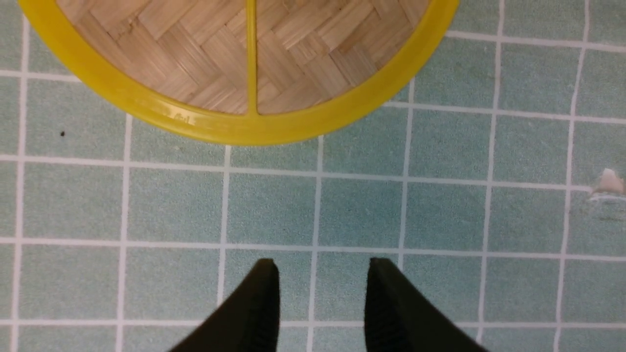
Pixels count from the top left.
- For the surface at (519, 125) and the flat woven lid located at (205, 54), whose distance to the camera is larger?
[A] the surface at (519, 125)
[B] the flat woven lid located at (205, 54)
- [A] the surface at (519, 125)
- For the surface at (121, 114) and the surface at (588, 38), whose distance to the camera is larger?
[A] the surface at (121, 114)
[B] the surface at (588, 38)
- [B] the surface at (588, 38)
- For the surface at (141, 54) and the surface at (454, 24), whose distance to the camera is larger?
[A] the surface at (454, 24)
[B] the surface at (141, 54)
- [A] the surface at (454, 24)
